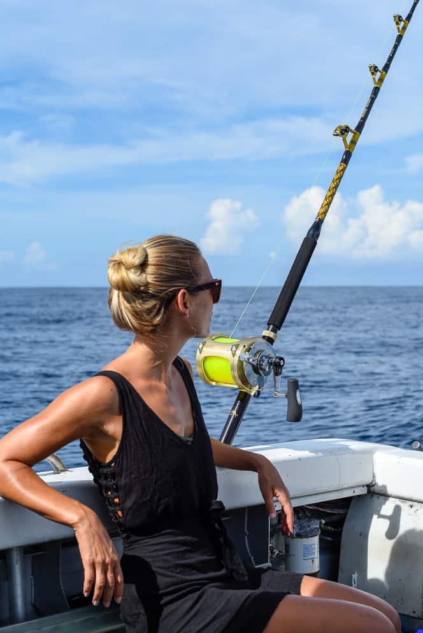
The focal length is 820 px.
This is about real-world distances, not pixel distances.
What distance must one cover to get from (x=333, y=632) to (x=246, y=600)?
0.21 metres

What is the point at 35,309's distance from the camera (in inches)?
2212

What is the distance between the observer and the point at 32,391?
1817 centimetres

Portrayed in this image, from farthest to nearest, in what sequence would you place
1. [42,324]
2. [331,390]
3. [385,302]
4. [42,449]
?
[385,302] → [42,324] → [331,390] → [42,449]

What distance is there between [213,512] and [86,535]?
38 cm

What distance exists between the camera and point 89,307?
59140 mm

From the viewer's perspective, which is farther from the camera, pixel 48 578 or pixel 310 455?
pixel 310 455

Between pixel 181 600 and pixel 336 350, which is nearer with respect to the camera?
pixel 181 600

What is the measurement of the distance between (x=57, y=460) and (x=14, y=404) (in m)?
14.6

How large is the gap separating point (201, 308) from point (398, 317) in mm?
45598

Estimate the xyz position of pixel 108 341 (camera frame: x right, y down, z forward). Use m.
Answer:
(-3.85, 0.92, 30.61)

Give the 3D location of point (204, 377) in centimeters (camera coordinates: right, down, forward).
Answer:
(-2, 19, 259)

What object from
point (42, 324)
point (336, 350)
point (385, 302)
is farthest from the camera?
point (385, 302)

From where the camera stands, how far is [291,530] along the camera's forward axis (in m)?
2.24

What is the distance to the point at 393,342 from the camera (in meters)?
29.4

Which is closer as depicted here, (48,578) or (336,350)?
(48,578)

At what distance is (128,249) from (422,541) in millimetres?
1562

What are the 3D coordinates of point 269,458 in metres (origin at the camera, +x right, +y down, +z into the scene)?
(0.19, 0.46, 2.66)

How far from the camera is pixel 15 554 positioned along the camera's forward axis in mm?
2094

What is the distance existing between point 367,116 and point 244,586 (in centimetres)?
195

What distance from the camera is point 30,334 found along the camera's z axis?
115ft

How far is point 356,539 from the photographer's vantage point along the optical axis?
9.66 ft

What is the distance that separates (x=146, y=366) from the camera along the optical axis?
6.48ft
